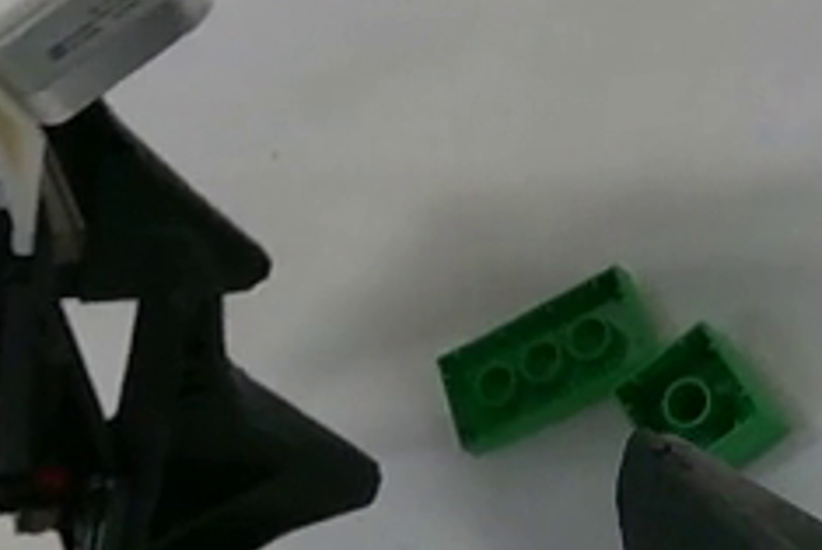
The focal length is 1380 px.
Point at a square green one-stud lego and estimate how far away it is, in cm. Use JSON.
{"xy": [701, 394], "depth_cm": 35.9}
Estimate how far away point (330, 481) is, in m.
0.338
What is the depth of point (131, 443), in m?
0.285
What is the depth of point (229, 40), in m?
0.545
